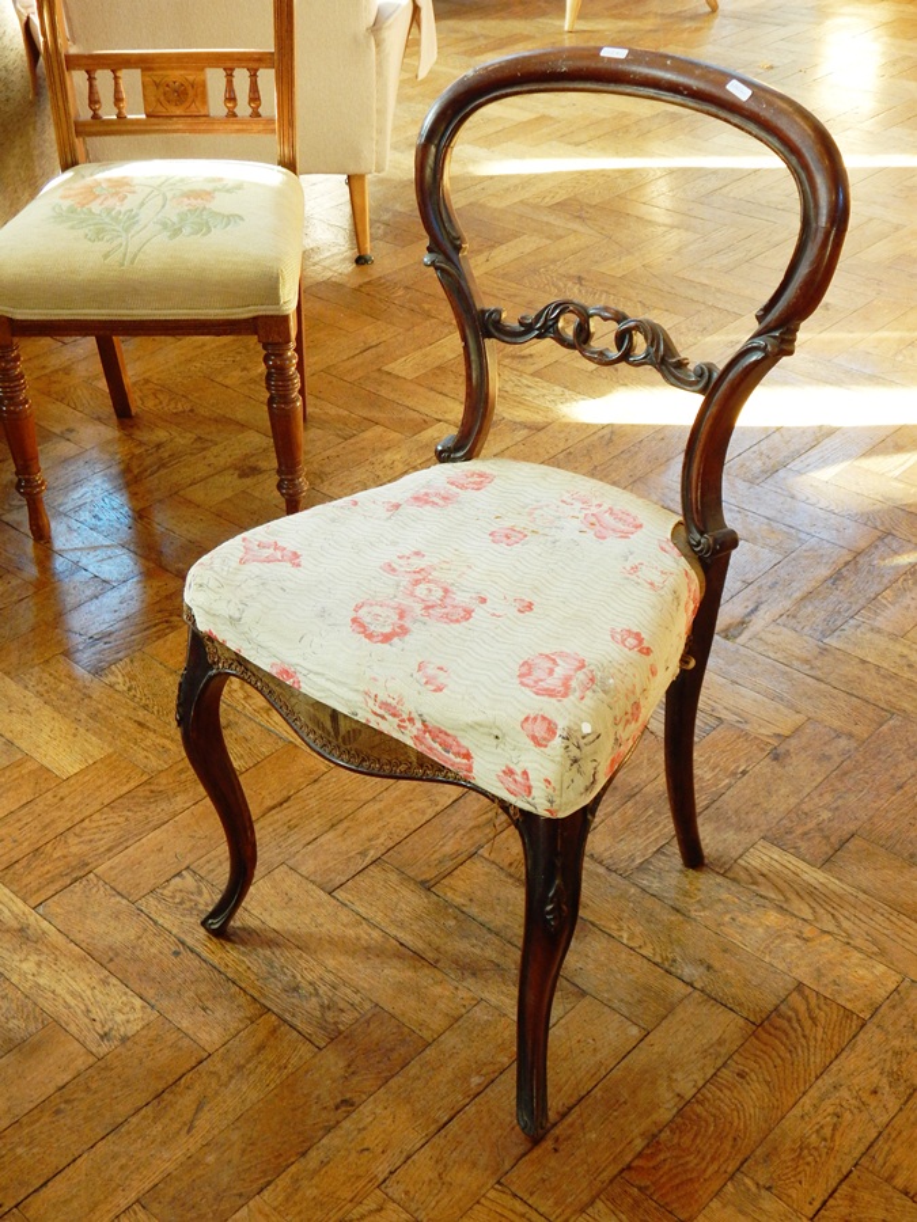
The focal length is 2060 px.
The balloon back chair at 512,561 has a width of 1.4 ft.
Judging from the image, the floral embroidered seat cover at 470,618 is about 1.4 ft long.
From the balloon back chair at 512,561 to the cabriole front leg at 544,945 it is 1.1 ft.
